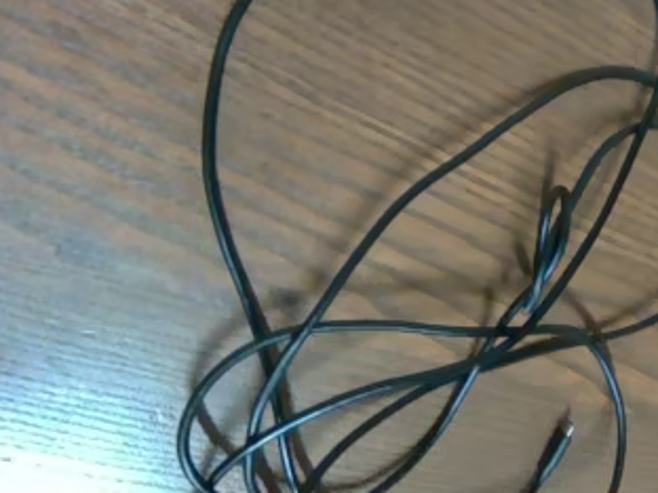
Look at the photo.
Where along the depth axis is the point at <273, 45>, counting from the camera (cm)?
The camera is 28.2 cm from the point at <273, 45>.
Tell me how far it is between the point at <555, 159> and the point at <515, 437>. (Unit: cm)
14.2 cm
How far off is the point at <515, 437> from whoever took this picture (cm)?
Somewhere near 33.5 cm.
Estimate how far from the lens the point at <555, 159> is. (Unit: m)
0.316 m.
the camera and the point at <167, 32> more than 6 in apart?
yes
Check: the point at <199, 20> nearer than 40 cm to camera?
yes
